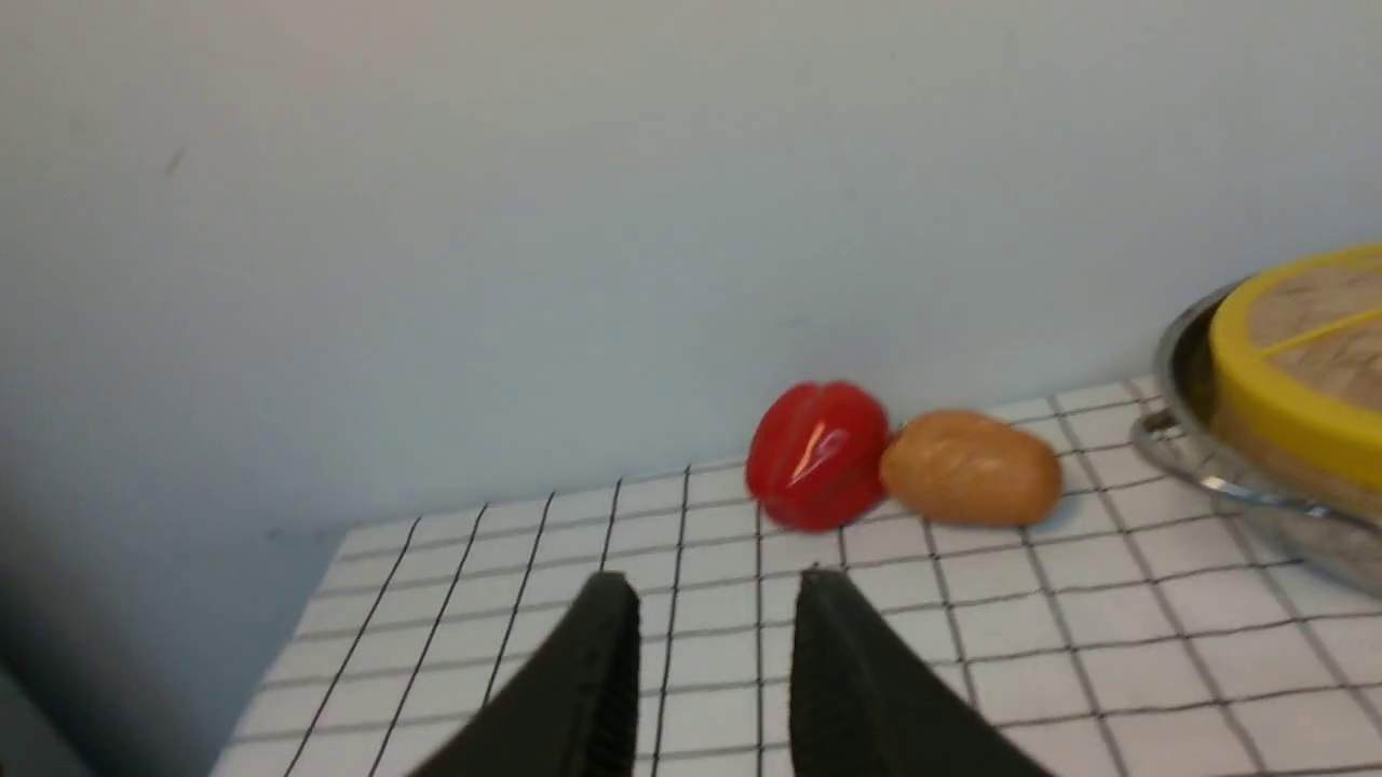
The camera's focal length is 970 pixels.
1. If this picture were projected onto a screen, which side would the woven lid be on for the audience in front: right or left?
right
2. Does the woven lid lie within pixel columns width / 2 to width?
yes
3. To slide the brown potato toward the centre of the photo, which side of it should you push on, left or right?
right
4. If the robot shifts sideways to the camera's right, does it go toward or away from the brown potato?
toward
